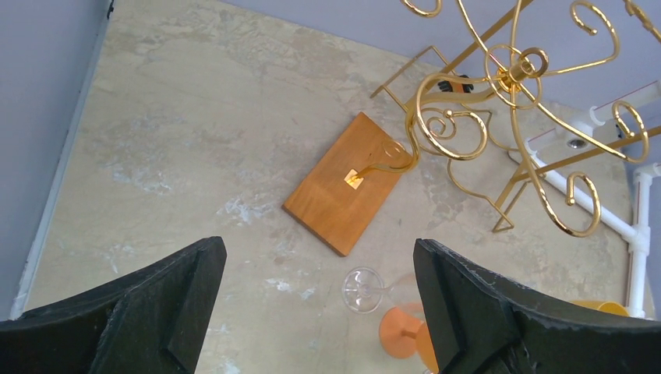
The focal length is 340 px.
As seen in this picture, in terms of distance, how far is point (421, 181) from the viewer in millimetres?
597

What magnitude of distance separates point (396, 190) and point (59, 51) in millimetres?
506

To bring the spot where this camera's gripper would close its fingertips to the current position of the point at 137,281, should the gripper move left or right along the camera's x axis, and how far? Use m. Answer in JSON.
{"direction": "left", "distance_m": 0.047}

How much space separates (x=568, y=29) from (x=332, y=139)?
460 millimetres

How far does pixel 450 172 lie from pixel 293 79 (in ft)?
1.065

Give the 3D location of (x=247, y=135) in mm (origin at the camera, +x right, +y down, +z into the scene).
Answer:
(-132, -81, 510)

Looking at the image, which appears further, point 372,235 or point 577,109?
point 577,109

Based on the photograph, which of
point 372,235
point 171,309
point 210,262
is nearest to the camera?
point 171,309

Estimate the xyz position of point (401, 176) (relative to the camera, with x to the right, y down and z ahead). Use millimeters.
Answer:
(110, -20, 561)

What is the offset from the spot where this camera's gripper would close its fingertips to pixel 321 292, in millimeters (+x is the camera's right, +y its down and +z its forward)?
(-12, 127, 341)

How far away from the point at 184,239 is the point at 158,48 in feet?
0.945

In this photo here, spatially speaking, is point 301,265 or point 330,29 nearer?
point 301,265

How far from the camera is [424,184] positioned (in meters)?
0.598

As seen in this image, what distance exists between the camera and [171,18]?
0.516m

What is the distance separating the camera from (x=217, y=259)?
137mm

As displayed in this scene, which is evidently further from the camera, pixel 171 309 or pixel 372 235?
pixel 372 235

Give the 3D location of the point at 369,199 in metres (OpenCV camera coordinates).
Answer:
(0.055, 0.017, 0.532)

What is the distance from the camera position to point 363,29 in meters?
0.602

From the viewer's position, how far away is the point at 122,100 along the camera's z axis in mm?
462

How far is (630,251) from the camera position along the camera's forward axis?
73.5cm

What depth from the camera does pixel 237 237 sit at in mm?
469

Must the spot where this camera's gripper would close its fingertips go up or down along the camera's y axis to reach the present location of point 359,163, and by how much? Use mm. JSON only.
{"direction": "up", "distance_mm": 65}

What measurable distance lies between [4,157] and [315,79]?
0.415 m

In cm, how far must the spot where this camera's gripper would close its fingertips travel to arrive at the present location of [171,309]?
6.6

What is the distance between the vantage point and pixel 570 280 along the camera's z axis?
0.662m

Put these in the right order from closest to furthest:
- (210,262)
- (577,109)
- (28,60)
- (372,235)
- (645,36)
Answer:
(210,262), (28,60), (372,235), (645,36), (577,109)

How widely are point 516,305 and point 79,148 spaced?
0.519m
